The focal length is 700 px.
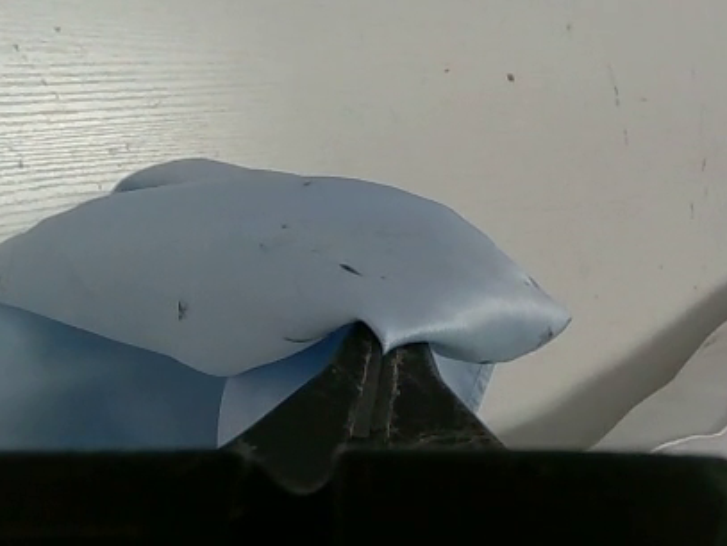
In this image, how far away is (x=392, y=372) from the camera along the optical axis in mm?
111

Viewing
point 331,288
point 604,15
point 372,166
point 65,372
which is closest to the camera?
point 331,288

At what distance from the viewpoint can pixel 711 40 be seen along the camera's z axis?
0.597 meters

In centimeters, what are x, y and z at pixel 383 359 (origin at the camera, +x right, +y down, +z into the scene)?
(0.4, 1.5, 11.9)

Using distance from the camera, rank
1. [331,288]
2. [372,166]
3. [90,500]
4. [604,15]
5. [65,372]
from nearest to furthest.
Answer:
[90,500] < [331,288] < [65,372] < [372,166] < [604,15]

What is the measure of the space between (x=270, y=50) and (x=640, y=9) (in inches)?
12.95

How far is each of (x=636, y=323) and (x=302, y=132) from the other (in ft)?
1.063

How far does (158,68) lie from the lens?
36.3cm

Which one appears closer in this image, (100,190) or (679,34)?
(100,190)

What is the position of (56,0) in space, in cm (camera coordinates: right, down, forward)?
(-14.5, -12.9, 33.8)

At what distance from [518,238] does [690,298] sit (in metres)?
0.209

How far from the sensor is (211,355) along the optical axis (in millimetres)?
165

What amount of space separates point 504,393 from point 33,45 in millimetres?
354

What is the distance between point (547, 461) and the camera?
0.112ft

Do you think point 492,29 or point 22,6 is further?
point 492,29

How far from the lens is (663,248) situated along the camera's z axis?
22.47 inches

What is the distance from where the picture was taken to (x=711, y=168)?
60.3 centimetres

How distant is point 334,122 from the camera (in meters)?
0.415

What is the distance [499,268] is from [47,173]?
26.1cm

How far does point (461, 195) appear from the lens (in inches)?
18.20

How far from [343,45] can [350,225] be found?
0.279 meters

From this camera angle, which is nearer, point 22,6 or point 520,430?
point 22,6

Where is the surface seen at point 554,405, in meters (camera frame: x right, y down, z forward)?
(0.143, 0.099, 0.516)
